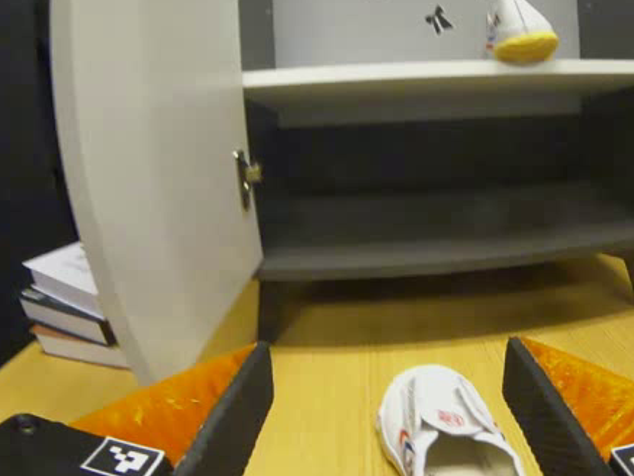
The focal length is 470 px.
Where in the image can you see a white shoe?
(453, 456)

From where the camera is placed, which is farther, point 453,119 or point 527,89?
point 453,119

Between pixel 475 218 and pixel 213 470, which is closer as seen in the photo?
pixel 213 470

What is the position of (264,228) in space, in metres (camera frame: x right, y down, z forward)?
(-0.065, -0.012, 0.573)

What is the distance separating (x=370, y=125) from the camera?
0.675 metres

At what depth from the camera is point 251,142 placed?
46.1 centimetres

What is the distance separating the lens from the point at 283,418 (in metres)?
0.412

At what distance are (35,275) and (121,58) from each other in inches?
15.92

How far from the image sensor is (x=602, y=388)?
10.7cm

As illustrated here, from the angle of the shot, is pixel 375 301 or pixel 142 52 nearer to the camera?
pixel 142 52

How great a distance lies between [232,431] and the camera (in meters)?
0.123

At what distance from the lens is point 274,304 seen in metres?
0.524

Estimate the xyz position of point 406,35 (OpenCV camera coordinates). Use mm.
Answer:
(130, -344, 626)

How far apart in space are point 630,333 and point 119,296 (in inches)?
19.80

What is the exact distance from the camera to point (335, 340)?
531 mm

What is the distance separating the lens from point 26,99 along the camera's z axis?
77.0 cm

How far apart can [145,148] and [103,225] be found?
66 mm

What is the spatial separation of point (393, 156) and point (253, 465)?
533 mm
